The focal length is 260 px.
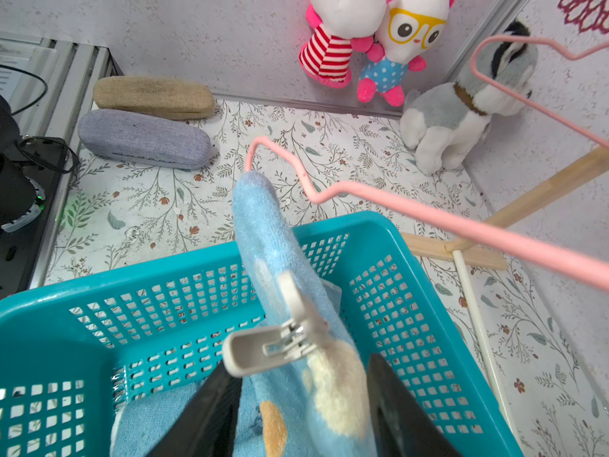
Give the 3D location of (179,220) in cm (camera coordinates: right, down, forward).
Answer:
(-16.5, -1.1, 33.7)

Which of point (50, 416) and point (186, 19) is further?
point (186, 19)

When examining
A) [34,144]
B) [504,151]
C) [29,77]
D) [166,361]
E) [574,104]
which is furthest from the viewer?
[504,151]

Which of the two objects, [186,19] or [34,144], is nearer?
[34,144]

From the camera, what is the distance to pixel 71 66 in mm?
408

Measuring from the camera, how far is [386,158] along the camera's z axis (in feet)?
1.691

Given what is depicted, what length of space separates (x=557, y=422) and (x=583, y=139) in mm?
410

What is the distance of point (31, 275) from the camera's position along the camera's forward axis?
26.4 cm

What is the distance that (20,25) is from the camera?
1.311ft

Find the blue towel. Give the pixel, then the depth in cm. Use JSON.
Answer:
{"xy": [268, 237], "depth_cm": 14.4}

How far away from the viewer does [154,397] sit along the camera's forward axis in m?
0.231

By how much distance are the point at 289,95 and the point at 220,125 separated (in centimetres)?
22.8

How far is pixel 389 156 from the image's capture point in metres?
0.521

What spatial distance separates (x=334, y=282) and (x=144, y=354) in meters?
0.230

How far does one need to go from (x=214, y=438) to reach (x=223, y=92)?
605 millimetres

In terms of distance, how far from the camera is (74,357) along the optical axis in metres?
0.217

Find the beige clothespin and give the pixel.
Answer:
(276, 339)

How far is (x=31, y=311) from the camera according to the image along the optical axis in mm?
171

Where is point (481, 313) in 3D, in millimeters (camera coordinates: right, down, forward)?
(278, 124, 404)
